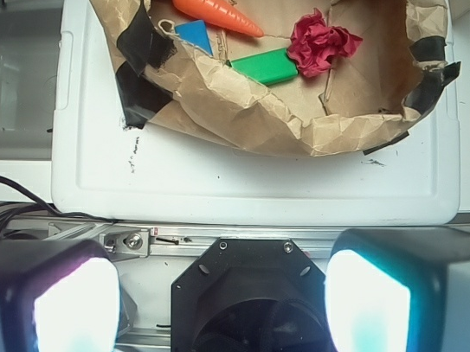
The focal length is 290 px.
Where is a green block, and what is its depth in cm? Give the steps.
Location: (270, 68)
Opposite edges: (260, 54), (268, 84)
Size in pixels = √((268 - 260)² + (84 - 54)²) = 31 px
Real size ≈ 3.0 cm
Distance = focal length × real size / size in pixels = 290 × 3.0 / 31 = 28.1 cm
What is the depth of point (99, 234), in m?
0.272
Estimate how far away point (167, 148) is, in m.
0.275
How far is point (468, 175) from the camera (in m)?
0.275
